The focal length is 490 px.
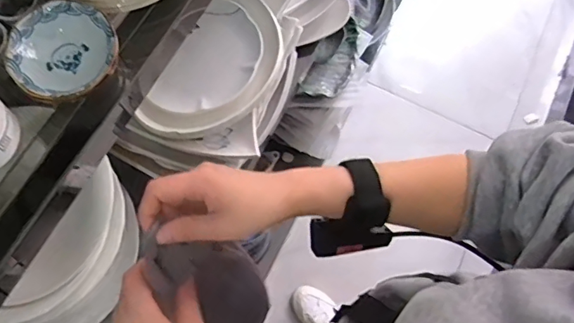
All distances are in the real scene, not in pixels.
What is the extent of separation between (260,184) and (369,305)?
9.10 inches

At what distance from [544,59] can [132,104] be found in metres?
1.559

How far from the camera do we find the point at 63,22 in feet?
1.511

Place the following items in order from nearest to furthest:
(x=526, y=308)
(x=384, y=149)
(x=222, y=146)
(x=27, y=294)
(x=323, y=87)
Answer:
(x=526, y=308), (x=27, y=294), (x=222, y=146), (x=323, y=87), (x=384, y=149)

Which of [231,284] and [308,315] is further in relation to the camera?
[308,315]

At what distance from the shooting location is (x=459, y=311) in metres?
0.292

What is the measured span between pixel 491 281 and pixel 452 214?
13.2 cm

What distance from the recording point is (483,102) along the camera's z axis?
1.572 metres

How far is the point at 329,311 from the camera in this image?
4.213 feet

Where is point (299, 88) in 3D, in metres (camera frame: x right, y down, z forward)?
(0.024, -0.166, 1.101)

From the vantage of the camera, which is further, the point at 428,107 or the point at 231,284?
the point at 428,107

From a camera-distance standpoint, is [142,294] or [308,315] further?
[308,315]

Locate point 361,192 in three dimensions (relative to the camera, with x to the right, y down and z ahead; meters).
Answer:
(0.058, 0.024, 0.404)

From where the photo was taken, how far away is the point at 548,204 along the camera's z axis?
13.81 inches

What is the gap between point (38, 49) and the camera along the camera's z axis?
0.457 meters

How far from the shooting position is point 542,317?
0.242m

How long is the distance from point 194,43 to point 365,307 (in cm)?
43.1

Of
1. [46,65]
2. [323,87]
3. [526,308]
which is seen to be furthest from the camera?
[323,87]

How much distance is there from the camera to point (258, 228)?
15.42 inches

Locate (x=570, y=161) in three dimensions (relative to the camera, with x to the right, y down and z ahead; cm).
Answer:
(18.8, -0.1, 34.6)

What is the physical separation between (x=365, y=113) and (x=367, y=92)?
0.065 metres

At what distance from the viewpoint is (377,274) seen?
4.211 ft

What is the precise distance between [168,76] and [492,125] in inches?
46.99
